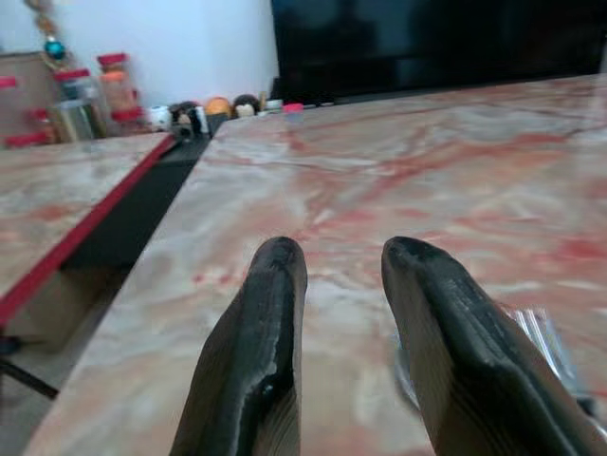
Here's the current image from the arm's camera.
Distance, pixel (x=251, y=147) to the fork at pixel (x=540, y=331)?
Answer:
0.491m
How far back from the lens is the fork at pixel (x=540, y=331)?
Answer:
0.213m
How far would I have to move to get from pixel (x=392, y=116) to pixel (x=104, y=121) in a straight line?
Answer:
0.977m
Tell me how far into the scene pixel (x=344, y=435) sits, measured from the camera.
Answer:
0.179m
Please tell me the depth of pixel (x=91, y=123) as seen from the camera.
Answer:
1.179m
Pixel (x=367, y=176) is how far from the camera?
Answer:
0.451m
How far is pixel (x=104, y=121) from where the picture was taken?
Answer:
1.238m
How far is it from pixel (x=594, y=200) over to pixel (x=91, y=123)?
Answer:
1.273m
